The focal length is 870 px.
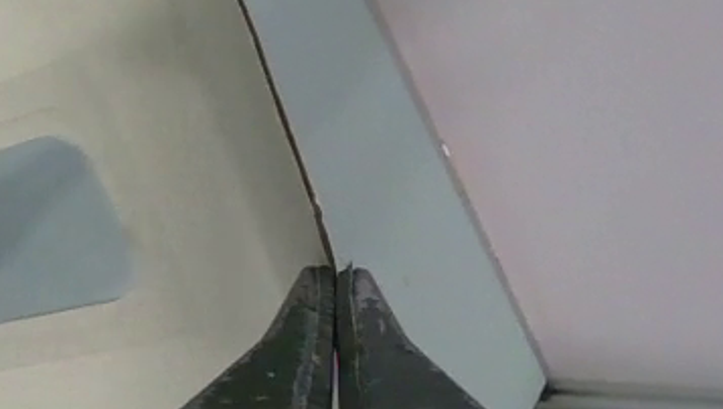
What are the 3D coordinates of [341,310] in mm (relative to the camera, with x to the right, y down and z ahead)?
(-3, 14, 116)

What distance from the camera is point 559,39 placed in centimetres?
62.3

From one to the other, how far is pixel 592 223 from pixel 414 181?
151 millimetres

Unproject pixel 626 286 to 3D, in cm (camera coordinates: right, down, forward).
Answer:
(22.0, 6.8, 73.2)

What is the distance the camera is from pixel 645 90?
0.62 meters

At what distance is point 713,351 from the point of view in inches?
28.87

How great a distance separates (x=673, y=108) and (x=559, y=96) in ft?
0.27

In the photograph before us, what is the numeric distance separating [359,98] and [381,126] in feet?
0.10

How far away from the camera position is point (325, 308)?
11.7cm

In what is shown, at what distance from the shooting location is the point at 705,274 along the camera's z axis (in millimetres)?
690

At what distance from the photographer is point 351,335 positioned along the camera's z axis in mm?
106

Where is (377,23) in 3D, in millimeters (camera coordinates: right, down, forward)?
(12, -140, 671)

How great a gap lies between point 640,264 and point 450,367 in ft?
0.58

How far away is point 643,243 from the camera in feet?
2.30

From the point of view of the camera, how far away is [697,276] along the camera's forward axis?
0.69 meters

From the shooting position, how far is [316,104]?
60.0 cm

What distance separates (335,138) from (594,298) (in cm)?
29.2

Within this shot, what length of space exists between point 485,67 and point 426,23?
0.06 metres

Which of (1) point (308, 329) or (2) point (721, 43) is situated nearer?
(1) point (308, 329)
